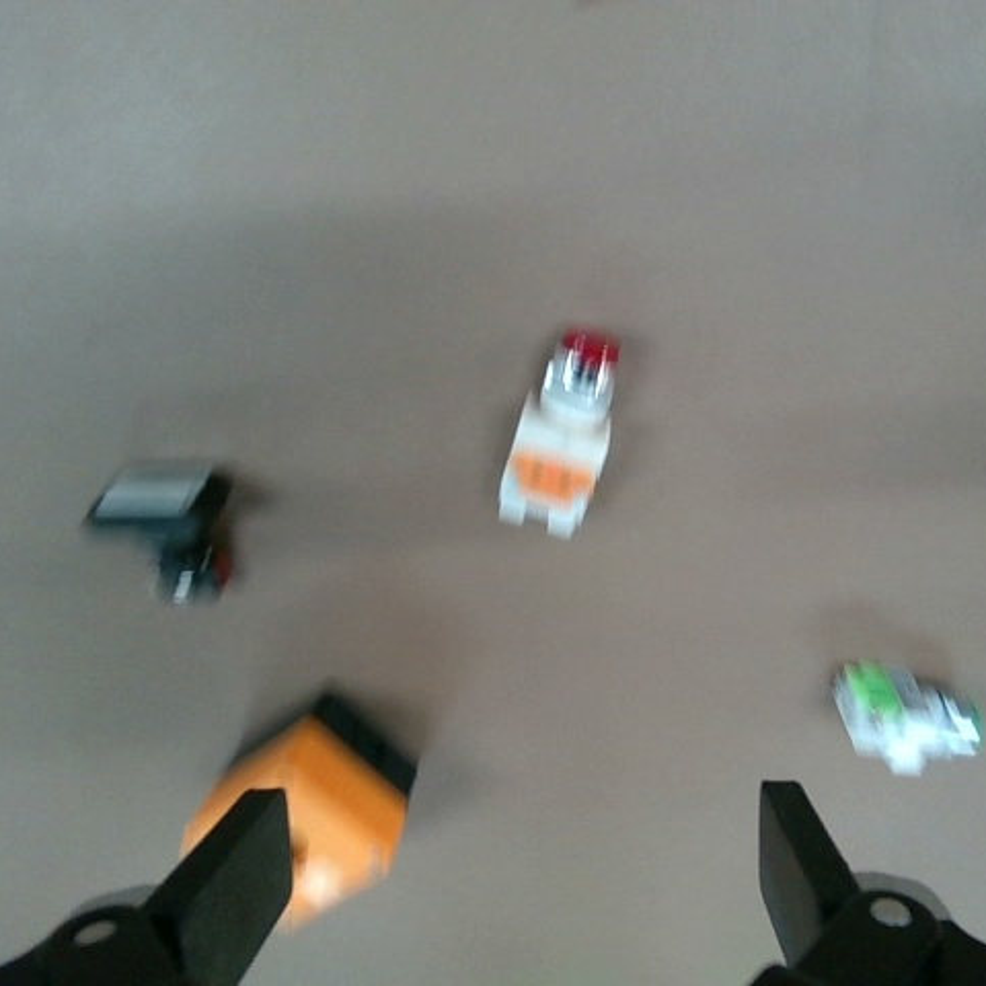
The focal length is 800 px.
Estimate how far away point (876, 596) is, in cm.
37.3
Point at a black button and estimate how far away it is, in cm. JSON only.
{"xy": [167, 522], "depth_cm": 33.1}
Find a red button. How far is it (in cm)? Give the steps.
Position in the image: (592, 350)
Edge pixels: (563, 335), (616, 356)
Apparent size = sqrt((616 - 563)^2 + (356 - 335)^2) = 57 px
Physical size ≈ 2.3 cm
Depth = focal length * physical size / apparent size = 800 * 2.3 / 57 = 32.3 cm
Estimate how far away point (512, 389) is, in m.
0.34
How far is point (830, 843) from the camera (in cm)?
12.6
